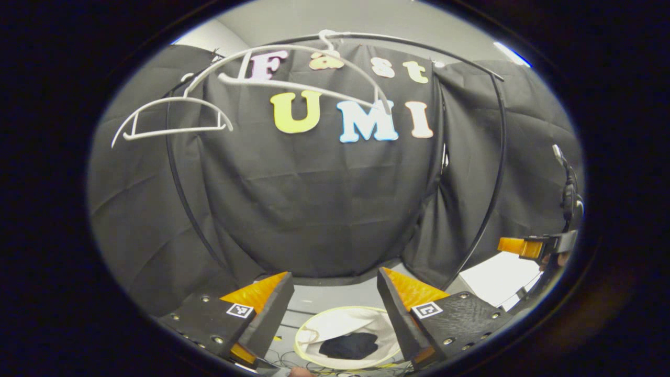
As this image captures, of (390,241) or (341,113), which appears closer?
(341,113)

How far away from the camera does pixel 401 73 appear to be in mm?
805

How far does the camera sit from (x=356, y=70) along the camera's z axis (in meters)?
0.816

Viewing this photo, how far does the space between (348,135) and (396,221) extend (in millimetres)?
709

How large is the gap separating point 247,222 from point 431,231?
130.2 cm

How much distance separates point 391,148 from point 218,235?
125.9cm

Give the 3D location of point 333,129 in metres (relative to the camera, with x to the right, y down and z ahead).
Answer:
(-0.008, -0.396, 0.895)

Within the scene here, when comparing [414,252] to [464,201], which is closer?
[464,201]

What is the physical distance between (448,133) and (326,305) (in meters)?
1.555

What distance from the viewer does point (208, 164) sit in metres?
0.809

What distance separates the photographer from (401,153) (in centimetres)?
96.8

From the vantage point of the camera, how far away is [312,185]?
94.1 centimetres

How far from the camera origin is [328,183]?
0.944 metres

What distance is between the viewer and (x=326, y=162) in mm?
924

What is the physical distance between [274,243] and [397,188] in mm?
902

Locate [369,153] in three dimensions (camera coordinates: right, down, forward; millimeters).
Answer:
(202, -248, 934)

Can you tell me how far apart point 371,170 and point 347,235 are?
48.7 cm

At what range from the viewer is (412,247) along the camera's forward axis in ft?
3.737

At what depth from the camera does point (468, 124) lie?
755 millimetres

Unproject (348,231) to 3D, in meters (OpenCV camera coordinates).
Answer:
(0.087, 0.289, 1.024)
